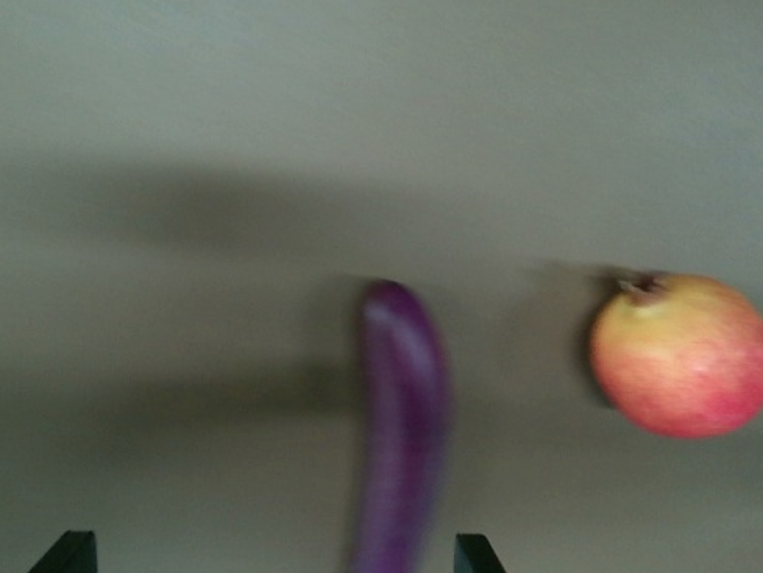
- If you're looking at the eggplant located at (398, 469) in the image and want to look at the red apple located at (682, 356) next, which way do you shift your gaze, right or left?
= right
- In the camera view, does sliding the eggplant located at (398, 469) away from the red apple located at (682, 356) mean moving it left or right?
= left
